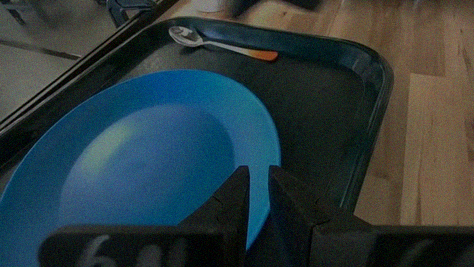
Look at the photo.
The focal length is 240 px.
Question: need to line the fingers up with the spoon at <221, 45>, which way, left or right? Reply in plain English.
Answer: Left for the spoon at <221, 45>.

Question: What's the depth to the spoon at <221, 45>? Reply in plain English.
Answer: Around 35.3 centimeters.

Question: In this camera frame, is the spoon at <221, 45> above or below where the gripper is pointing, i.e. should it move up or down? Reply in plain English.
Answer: Up, in the image.

